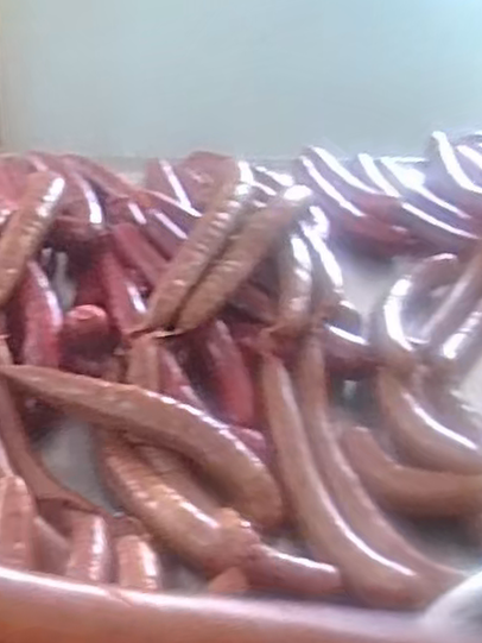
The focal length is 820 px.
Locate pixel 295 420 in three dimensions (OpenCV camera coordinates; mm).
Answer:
(49, 93, 759)

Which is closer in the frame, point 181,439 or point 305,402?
point 181,439

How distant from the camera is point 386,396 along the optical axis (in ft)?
2.599

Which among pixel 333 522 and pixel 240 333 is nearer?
pixel 333 522

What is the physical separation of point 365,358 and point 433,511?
0.178m

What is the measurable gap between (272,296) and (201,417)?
0.805ft

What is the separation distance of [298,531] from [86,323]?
0.860 feet

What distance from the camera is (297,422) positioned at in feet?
2.486

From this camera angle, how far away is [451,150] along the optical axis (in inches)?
49.82

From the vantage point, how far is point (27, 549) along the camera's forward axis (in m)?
0.554

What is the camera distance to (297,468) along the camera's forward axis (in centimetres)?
71.2

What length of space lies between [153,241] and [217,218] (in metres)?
0.072

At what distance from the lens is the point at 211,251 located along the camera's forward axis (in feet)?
2.768

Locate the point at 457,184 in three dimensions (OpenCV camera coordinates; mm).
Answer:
(294, -181, 1199)

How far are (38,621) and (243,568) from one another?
30.7 centimetres

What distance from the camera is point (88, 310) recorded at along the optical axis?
734mm

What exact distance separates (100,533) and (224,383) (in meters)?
0.247

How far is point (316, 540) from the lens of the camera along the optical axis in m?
0.647

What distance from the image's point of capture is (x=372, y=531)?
0.672 meters

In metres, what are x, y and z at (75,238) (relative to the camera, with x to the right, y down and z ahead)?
(-0.180, -0.088, 0.884)

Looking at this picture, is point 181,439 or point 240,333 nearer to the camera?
point 181,439
